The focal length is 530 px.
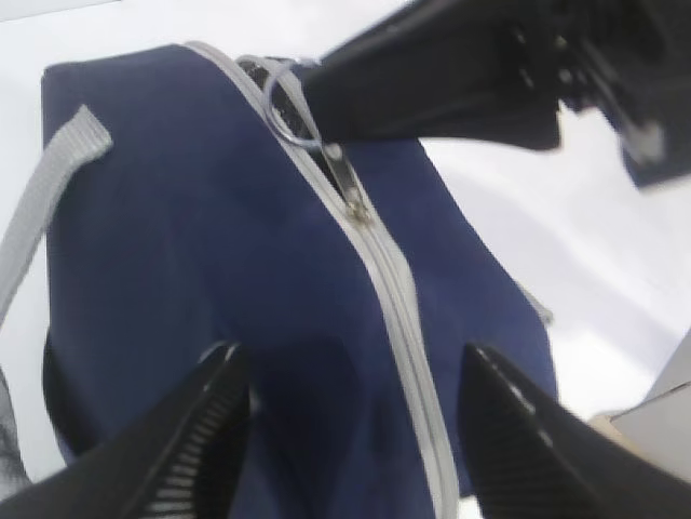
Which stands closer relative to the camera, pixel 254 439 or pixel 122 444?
pixel 122 444

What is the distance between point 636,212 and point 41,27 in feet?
2.011

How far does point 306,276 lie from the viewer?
5.26 inches

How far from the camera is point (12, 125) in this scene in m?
0.397

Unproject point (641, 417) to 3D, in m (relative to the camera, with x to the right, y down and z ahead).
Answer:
(0.242, 0.143, 0.437)

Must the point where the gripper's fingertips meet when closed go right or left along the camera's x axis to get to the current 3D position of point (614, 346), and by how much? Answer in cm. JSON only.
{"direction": "right", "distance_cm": 23.3}

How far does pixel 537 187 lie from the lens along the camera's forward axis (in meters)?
0.566

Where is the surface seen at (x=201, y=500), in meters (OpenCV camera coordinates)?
(-0.023, 0.041, 0.086)

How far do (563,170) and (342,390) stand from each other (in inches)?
21.38

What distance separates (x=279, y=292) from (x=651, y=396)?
0.434 m

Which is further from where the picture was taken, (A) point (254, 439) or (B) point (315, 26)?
(B) point (315, 26)

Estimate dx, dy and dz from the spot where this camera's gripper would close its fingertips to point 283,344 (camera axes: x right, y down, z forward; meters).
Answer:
(-0.017, -0.007, 0.010)

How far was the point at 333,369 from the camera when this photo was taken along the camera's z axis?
0.128 meters

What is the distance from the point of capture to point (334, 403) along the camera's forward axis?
127 millimetres

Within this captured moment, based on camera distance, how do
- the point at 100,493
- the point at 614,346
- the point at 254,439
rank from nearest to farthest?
the point at 100,493
the point at 254,439
the point at 614,346

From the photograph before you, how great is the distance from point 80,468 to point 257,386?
0.061 metres

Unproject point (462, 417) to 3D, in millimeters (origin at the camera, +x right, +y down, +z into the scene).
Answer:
(26, 38, 116)

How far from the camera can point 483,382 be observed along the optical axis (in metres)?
0.102

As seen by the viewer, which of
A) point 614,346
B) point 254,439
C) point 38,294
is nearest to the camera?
point 254,439

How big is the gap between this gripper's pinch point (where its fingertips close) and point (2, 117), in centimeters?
39.9

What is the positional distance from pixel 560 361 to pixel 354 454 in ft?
1.188

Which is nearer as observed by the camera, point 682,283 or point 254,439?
point 254,439

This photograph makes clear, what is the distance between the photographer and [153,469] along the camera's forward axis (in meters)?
0.070

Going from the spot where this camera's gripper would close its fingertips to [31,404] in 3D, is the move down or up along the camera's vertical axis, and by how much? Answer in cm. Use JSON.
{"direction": "down", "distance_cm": 6.1}

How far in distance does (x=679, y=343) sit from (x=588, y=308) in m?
0.095

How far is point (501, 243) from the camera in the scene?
49.9cm

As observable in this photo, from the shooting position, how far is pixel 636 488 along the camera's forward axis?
0.067m
